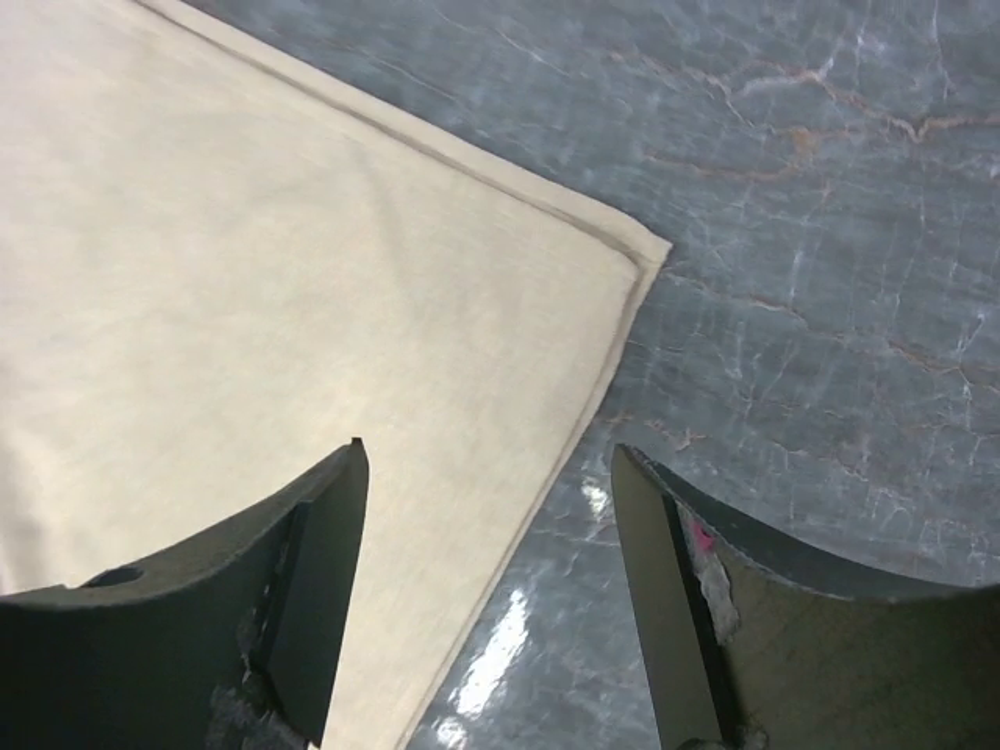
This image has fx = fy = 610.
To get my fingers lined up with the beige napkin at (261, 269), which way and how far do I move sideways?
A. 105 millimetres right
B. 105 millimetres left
B. 105 millimetres left

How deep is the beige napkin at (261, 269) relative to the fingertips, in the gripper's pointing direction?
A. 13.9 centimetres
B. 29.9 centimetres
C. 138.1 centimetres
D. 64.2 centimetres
A. 13.9 centimetres

